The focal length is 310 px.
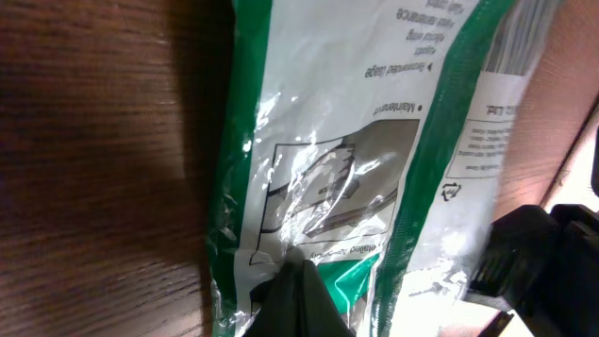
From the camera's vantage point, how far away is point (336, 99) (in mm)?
79

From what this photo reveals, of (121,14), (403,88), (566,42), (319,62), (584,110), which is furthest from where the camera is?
(584,110)

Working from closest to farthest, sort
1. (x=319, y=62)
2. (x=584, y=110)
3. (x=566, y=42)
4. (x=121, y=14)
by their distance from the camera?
(x=121, y=14)
(x=319, y=62)
(x=566, y=42)
(x=584, y=110)

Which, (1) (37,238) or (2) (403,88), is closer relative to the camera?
(1) (37,238)

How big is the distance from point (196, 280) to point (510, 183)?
25.4 centimetres

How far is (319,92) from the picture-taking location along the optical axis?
7.5 cm

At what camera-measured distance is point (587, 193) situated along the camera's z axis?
0.371 meters

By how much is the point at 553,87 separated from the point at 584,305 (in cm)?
15.0

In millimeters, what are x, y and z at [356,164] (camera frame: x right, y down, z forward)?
(17, -1, 94)

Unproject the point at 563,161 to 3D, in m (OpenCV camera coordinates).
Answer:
(0.316, -0.008, 0.361)

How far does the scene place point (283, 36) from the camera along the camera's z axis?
0.063 metres

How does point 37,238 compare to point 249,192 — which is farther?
point 249,192

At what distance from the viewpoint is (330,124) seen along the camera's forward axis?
0.082 meters

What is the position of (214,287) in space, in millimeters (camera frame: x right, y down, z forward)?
(-23, 32, 83)

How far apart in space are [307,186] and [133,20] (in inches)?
2.16

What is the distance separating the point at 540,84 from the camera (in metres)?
0.199

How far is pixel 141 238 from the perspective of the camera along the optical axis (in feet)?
0.214

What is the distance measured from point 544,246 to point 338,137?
14.6 cm

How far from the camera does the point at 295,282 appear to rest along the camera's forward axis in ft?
0.265

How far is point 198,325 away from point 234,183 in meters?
0.044

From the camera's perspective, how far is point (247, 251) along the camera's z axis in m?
0.082

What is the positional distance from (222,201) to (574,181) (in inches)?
18.08

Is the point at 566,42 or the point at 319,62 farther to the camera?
the point at 566,42
